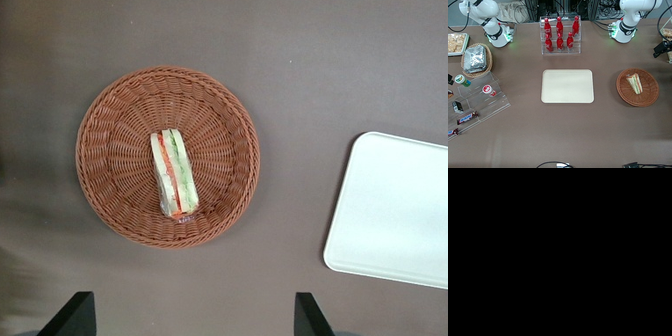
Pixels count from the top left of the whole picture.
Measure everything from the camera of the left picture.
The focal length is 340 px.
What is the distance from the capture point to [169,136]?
542mm

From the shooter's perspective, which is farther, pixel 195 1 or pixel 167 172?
pixel 195 1

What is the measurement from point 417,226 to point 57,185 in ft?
2.171

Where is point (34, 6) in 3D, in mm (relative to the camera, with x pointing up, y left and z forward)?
(254, 299, 551)

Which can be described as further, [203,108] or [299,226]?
[299,226]

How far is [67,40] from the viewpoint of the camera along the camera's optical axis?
560mm

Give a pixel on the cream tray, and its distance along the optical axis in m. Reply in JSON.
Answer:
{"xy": [417, 215], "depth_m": 0.627}

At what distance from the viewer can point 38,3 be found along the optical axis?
0.550 m

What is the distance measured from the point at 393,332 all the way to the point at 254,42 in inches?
24.36

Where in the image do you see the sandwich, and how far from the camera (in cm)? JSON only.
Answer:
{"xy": [174, 173], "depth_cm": 51.3}

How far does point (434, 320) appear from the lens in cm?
66.5

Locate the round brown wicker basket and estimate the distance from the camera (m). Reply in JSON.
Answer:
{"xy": [115, 148], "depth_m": 0.580}

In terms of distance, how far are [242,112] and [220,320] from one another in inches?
15.87

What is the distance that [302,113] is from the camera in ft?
1.944

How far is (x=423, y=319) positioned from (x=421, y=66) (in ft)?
1.590

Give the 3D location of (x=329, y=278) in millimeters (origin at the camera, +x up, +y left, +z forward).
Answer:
(-212, -202, 642)

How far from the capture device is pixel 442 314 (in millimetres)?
663

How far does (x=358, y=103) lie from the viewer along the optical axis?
0.593 m

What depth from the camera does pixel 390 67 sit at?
23.05 inches

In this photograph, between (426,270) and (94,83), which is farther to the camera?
(426,270)
